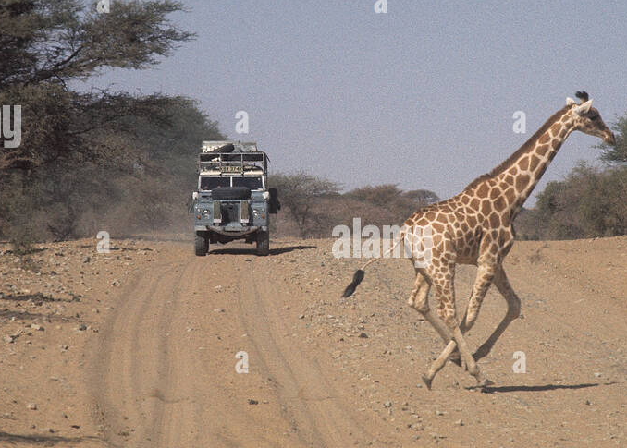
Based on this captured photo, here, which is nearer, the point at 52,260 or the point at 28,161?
the point at 52,260

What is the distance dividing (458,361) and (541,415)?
1573 mm

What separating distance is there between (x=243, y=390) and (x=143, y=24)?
24.7 meters

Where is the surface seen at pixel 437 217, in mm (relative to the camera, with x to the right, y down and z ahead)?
(1497, -78, 12009)

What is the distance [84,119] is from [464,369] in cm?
2588

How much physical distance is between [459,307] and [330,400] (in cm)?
742

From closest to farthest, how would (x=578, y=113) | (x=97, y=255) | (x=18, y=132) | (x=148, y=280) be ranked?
1. (x=578, y=113)
2. (x=148, y=280)
3. (x=97, y=255)
4. (x=18, y=132)

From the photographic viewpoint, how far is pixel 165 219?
57.2 meters

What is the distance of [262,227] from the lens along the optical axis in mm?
25692

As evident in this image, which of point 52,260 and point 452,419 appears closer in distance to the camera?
point 452,419

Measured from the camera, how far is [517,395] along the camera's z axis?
11.8 metres

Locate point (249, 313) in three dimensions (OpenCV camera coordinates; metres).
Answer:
(-1.07, 1.50, 16.79)

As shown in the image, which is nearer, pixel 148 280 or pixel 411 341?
pixel 411 341

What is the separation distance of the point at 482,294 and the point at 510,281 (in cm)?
1047

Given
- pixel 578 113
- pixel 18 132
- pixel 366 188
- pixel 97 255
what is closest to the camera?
pixel 578 113

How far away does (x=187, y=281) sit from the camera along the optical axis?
66.3 feet

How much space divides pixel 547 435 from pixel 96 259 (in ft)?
51.4

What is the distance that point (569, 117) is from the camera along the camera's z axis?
1240 cm

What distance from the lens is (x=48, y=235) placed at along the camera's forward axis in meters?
43.6

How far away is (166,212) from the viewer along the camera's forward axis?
57155mm

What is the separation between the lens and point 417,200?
2245 inches

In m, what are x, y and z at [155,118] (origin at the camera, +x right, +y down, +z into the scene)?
(-5.73, -3.83, 37.42)

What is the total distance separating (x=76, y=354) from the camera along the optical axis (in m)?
13.7
